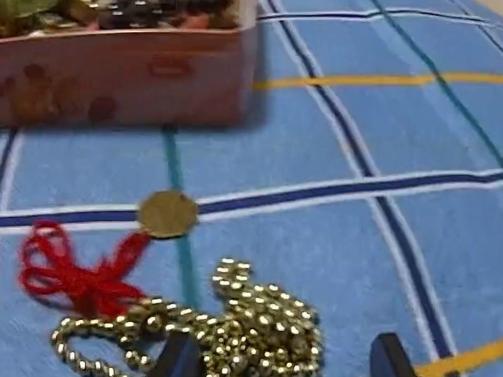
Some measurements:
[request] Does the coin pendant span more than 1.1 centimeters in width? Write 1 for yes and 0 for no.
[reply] 1
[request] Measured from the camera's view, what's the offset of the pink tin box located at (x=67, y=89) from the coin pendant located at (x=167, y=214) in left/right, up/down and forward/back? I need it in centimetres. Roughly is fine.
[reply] Left by 5 centimeters, up by 6 centimeters and forward by 1 centimeter
